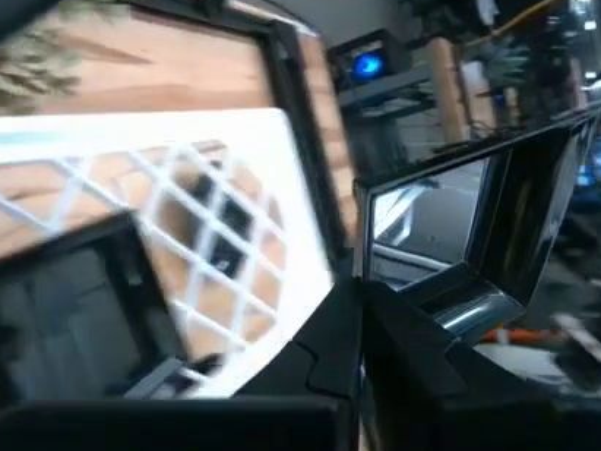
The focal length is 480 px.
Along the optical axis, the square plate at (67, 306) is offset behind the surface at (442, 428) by 104 mm.
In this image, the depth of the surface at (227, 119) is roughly 270 mm.
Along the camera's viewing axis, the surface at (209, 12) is 490 mm out.
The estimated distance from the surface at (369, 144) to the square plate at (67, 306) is 2397 mm.
